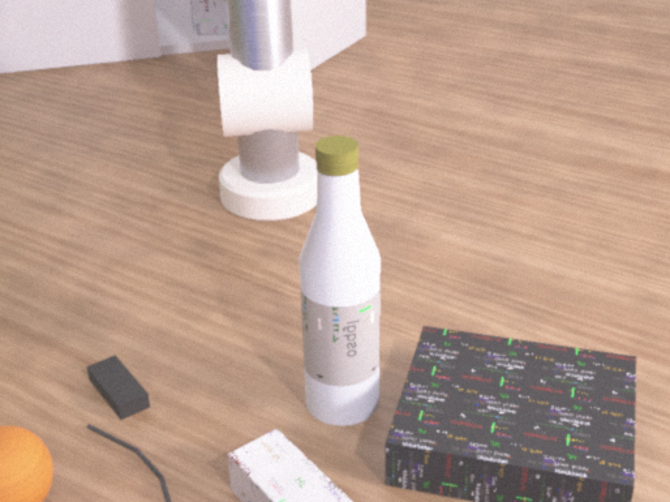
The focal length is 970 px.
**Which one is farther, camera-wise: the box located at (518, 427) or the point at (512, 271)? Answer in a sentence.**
The farther one is the point at (512, 271).

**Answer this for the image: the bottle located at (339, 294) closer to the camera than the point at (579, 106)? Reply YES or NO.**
YES

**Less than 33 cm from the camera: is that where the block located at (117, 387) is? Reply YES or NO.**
NO

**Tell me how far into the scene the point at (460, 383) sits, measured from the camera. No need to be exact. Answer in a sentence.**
It's about 74 cm away.

